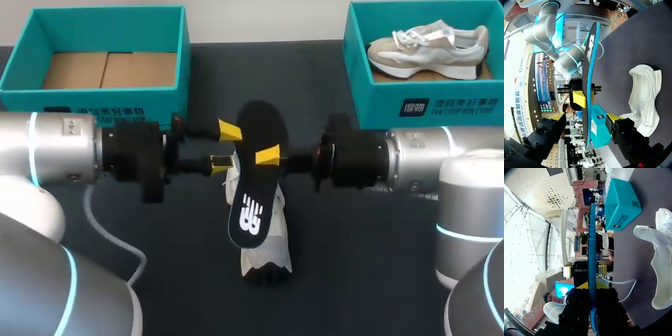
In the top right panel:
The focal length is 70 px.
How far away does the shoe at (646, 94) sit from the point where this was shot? 16.7 centimetres from the camera.
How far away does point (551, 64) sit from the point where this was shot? 604.0 centimetres from the camera.
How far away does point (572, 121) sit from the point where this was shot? 665.7 centimetres from the camera.
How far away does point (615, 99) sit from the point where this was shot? 47.1 centimetres from the camera.
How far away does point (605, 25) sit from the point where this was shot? 164.3 centimetres from the camera.
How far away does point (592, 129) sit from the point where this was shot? 67.0 centimetres from the camera.
